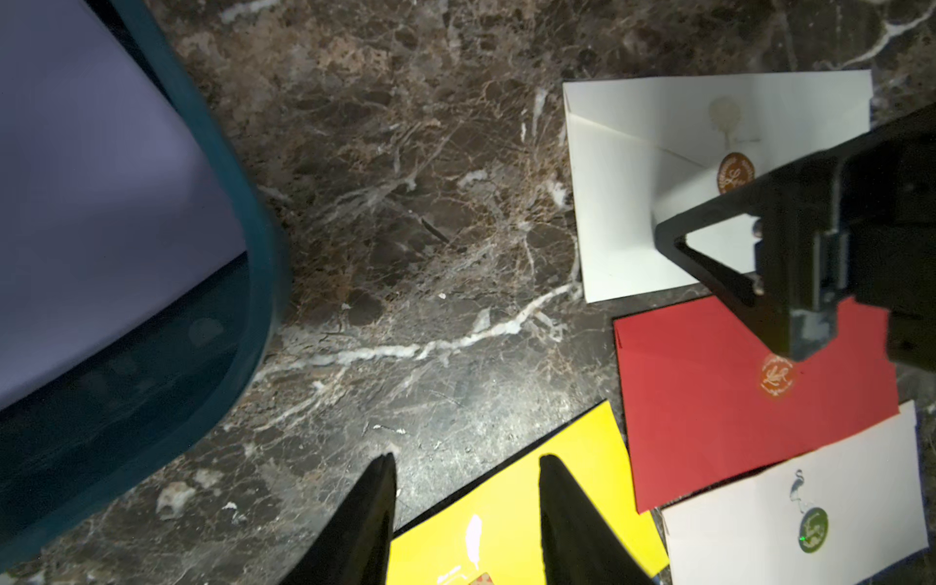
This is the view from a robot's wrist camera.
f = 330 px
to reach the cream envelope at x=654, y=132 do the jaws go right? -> yes
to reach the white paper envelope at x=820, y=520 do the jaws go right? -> yes
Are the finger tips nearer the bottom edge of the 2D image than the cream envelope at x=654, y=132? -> Yes.
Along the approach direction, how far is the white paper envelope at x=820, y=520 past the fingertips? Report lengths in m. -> Something like 0.072 m.
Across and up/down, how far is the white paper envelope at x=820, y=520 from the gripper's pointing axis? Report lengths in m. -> Go 0.252 m to the right and 0.153 m down.
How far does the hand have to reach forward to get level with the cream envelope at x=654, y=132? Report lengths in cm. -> Approx. 14.0 cm.
